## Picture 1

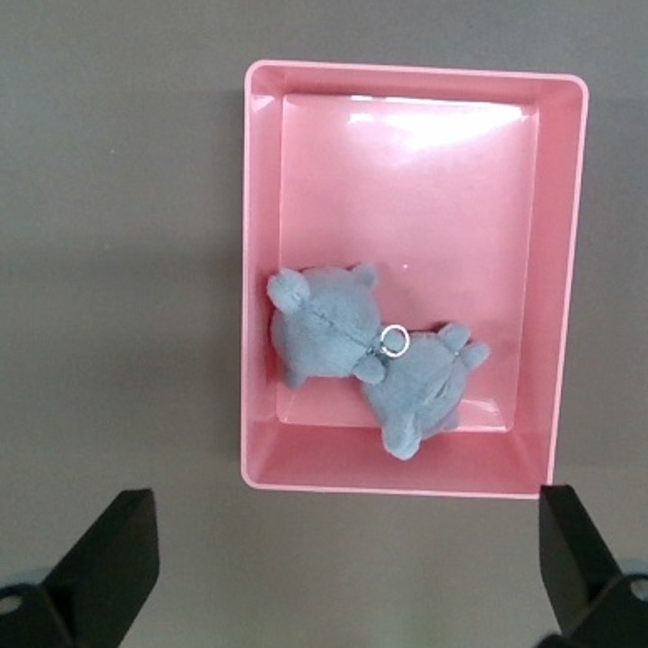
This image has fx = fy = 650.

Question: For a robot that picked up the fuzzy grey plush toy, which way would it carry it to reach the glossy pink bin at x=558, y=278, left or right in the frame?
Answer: right

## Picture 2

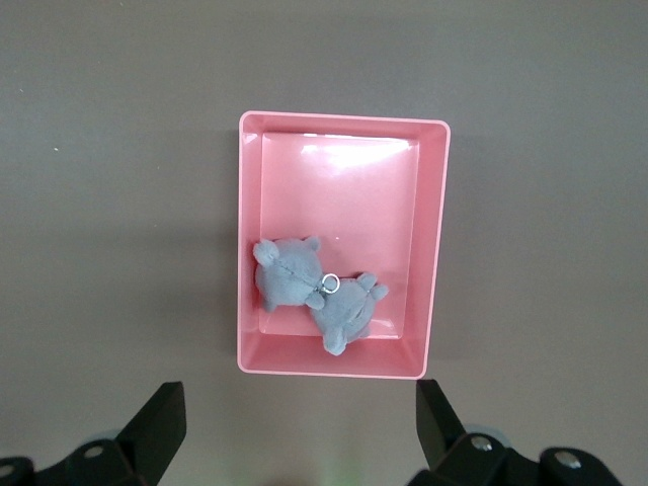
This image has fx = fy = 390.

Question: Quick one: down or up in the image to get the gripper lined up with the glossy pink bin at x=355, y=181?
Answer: up

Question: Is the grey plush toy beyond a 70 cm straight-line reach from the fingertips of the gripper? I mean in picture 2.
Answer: No.

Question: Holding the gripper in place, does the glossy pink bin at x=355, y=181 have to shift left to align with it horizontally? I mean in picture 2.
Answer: Yes.

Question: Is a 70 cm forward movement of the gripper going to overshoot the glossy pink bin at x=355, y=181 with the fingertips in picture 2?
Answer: Yes.

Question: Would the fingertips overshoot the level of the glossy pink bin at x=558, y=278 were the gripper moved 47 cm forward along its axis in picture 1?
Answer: Yes.

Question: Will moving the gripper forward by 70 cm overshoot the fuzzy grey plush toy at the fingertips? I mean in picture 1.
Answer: Yes.

